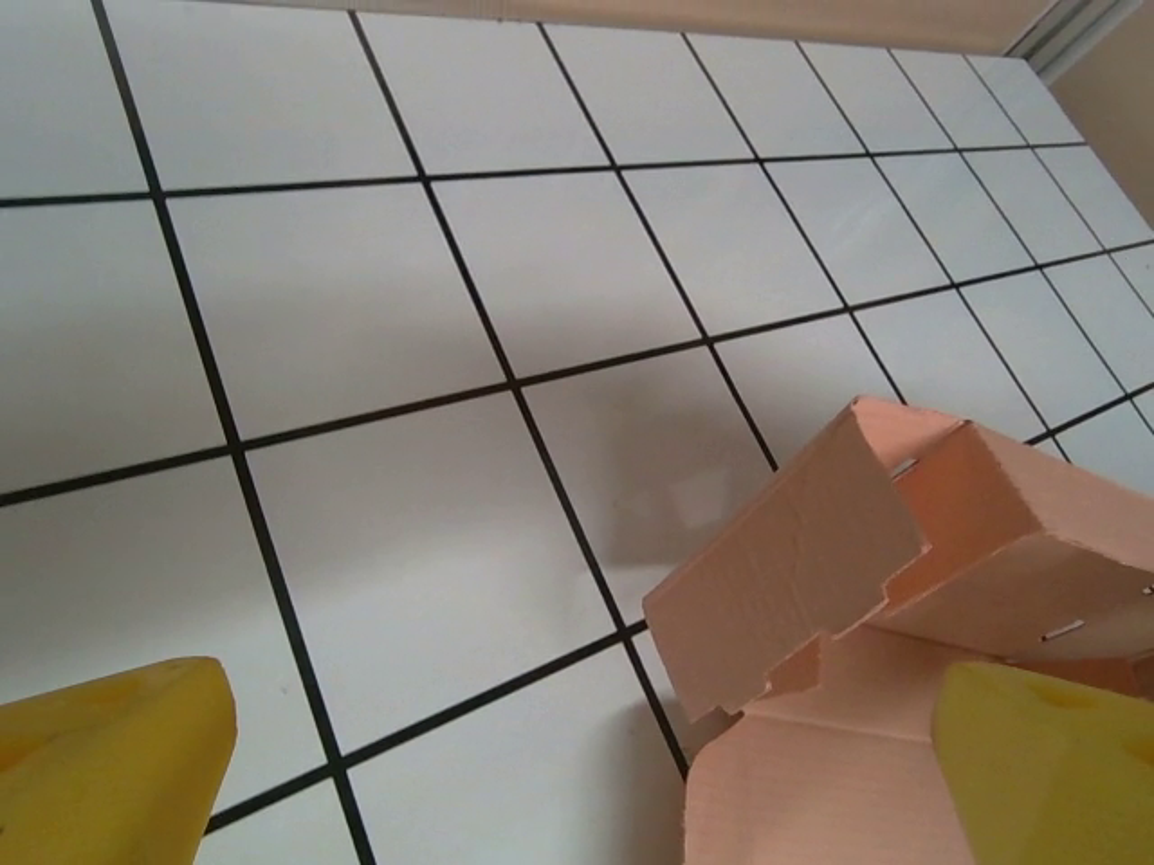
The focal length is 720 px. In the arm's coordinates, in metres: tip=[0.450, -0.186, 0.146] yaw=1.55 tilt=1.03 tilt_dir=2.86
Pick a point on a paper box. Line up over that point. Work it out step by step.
Paper box: pixel (770, 649)
Spot straight below the gripper: (395, 771)
Error right in the picture ≈ 0.078 m
Error up in the picture ≈ 0.026 m
Picture right, in the arm's axes = (cos(yaw), sin(yaw)) = (cos(1.55), sin(1.55)) = (0.021, 1.000)
Picture up, in the arm's axes = (-sin(yaw), cos(yaw)) = (-1.000, 0.021)
Move = error right * picture right + error up * picture up = 0.078 * (0.021, 1.000) + 0.026 * (-1.000, 0.021) = (-0.024, 0.079) m
Goal = tip + move = (0.450, -0.186) + (-0.024, 0.079) = (0.426, -0.107) m
Length of the move = sqrt((-0.024)^2 + 0.079^2) = 0.083 m
Already lined up (within 0.02 m)? 0.083 >= 0.02, so no
